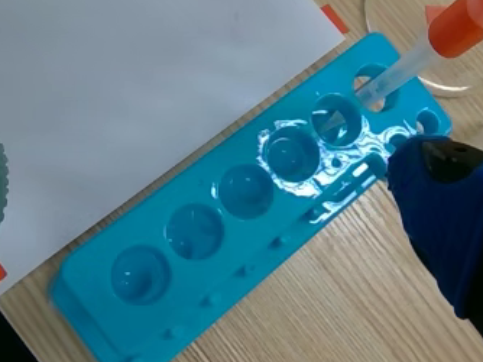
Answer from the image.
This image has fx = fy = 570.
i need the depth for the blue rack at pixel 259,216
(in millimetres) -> Around 197 millimetres
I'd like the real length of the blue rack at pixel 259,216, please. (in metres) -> Around 0.143 metres
